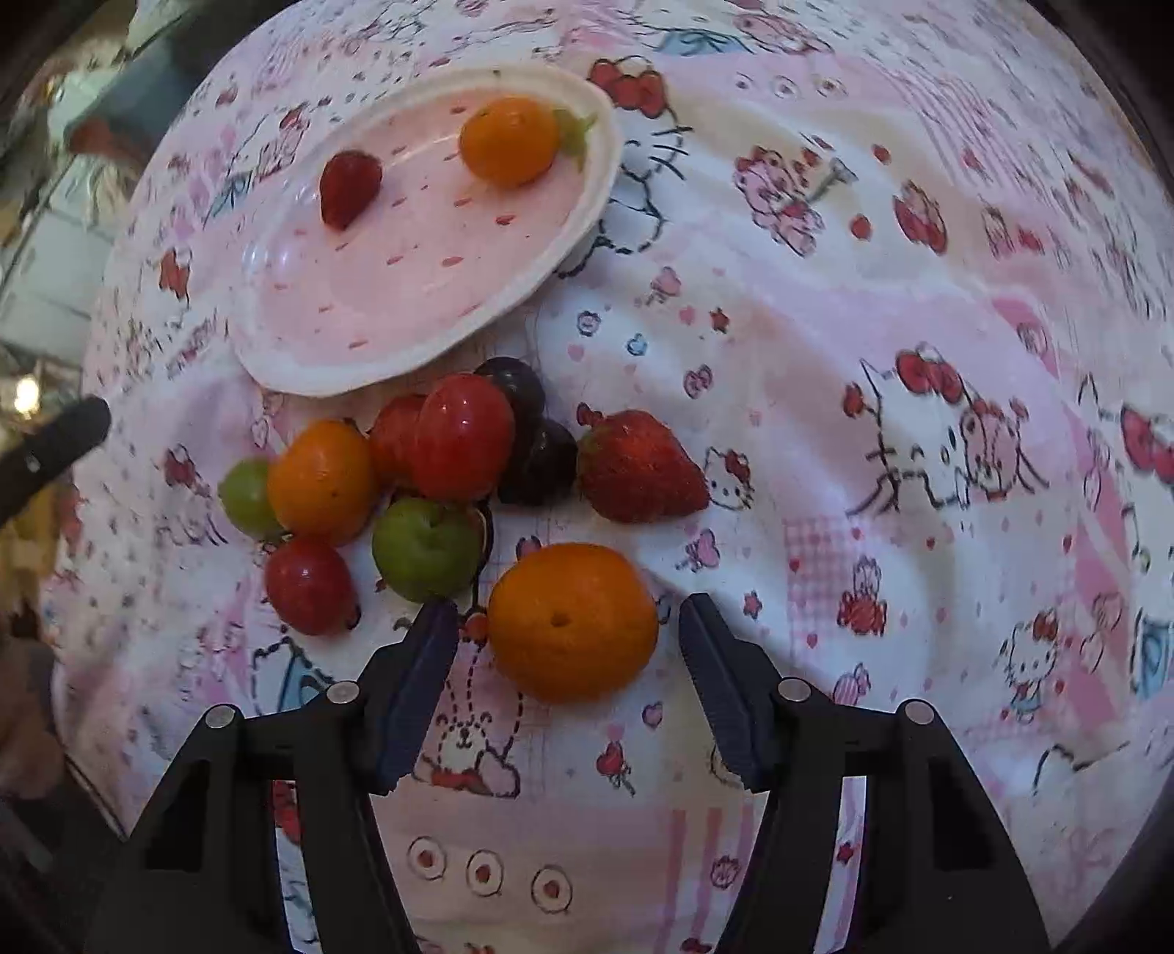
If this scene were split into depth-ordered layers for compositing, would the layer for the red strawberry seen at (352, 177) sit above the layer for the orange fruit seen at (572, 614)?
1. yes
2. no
2
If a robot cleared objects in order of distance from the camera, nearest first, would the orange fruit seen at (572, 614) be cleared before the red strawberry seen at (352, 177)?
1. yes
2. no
1
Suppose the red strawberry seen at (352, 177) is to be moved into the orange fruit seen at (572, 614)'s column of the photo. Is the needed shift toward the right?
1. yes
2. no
1
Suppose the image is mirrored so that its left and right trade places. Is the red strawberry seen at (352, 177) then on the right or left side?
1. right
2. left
1
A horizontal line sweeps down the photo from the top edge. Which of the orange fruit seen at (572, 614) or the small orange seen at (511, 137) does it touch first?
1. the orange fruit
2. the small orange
2
